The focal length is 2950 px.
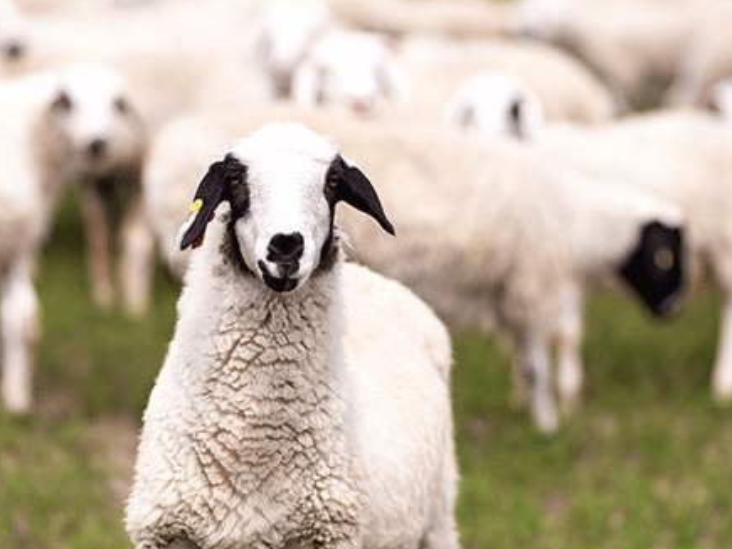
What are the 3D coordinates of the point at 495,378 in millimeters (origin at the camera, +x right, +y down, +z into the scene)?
(672, 537, 15323)

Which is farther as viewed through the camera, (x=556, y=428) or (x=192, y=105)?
(x=192, y=105)

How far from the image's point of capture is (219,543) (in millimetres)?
6409

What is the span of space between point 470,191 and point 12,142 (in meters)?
2.54

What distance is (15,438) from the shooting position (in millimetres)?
12715

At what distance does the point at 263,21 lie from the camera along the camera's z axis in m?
18.3

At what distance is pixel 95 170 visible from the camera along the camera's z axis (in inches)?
641

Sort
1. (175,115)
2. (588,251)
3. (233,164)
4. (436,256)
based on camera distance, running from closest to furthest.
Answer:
1. (233,164)
2. (436,256)
3. (588,251)
4. (175,115)

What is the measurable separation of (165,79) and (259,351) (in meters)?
13.0

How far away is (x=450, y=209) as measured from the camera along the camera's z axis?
40.5 ft

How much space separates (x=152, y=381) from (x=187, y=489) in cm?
828

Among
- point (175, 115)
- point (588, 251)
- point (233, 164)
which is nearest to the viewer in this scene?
point (233, 164)

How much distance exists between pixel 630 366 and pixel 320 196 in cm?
998

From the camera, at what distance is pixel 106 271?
18.7 m

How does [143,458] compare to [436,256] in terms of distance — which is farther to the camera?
[436,256]

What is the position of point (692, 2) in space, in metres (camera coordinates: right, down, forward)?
(3.50, -2.91, 31.76)

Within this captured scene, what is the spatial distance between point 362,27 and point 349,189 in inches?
838

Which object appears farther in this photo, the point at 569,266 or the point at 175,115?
the point at 175,115

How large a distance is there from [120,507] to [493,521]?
147 centimetres

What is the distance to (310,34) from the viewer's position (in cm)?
1768

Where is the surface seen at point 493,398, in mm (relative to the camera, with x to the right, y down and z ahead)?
(632, 612, 14611)

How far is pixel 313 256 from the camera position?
20.3 feet

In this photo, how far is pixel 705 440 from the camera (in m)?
13.7
